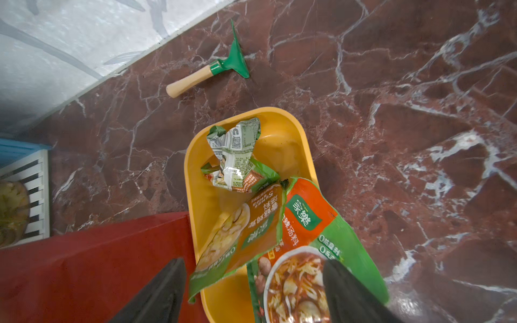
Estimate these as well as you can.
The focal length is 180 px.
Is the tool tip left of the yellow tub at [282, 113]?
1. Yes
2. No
1
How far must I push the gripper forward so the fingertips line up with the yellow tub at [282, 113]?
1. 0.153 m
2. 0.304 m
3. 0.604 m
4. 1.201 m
1
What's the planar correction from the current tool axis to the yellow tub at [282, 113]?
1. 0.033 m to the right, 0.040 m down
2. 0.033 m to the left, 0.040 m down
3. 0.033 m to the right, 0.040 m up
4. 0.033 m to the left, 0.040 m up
3
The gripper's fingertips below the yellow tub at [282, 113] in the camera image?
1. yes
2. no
1
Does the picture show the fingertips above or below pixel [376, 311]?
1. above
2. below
1
